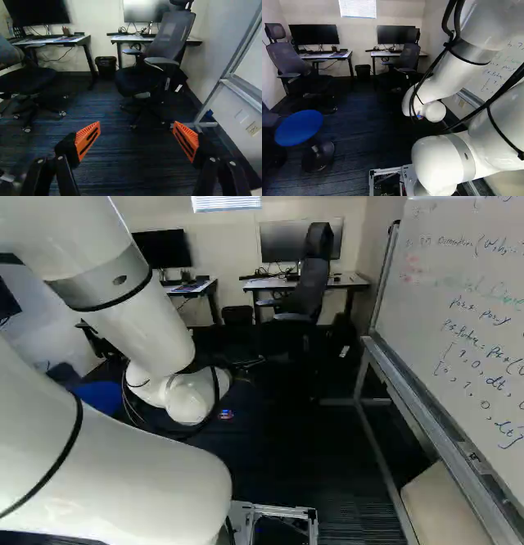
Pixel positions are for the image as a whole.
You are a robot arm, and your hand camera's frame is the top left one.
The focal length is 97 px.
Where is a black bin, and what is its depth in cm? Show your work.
Pixel: (106, 66)
Edge pixels: (105, 56), (105, 79)
Size in the image = 79 - 56 = 23 px
Physical size ≈ 42.8 cm
Distance = focal length * physical size / size in the image = 97 * 42.8 / 23 = 180.5 cm
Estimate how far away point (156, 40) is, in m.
0.938
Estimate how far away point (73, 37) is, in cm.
145.7
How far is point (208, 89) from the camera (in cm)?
124.3
